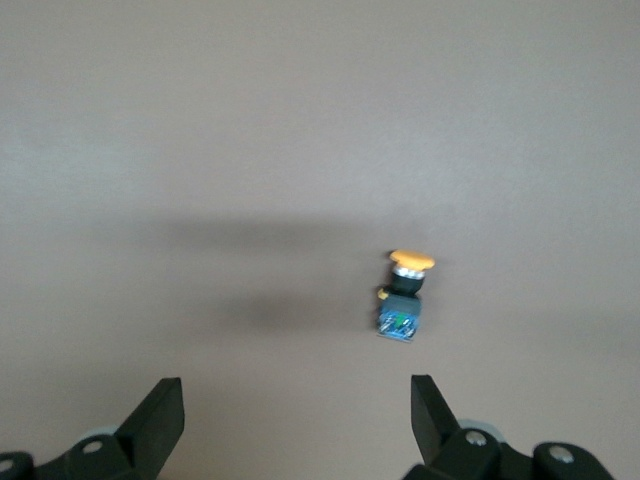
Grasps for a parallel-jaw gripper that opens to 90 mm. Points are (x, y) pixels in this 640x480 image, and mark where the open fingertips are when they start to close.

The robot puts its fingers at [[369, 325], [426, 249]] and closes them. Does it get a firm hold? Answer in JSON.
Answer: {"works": true}

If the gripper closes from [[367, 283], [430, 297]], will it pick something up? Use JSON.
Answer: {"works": true}

